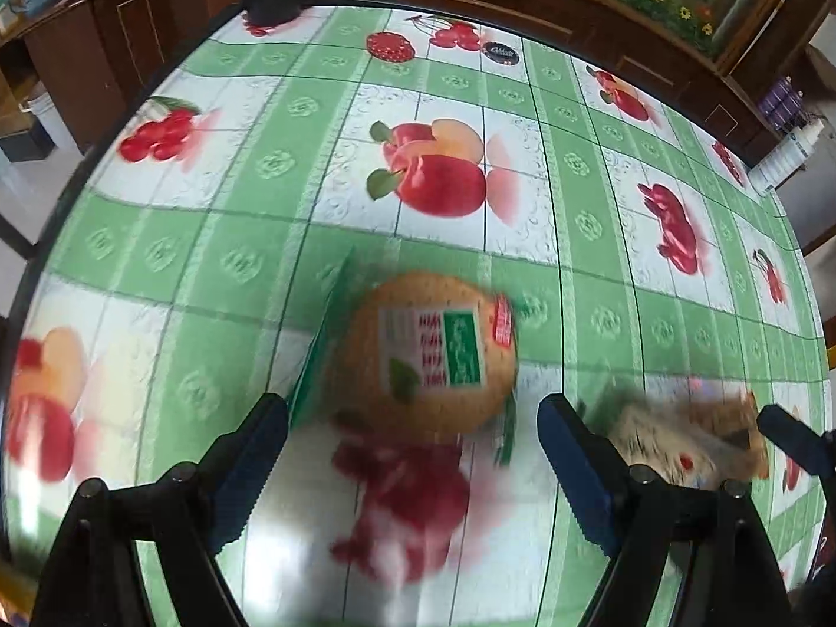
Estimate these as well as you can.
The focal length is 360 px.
<question>open gripper how much for the round snack @ column 427, row 354?
A) 40 mm
B) 74 mm
C) 12 mm
D) 22 mm</question>
<answer>B</answer>
<question>Could you estimate how far the round snack @ column 427, row 354 is from the camera?
A) 285 mm
B) 146 mm
C) 75 mm
D) 38 mm</question>
<answer>B</answer>
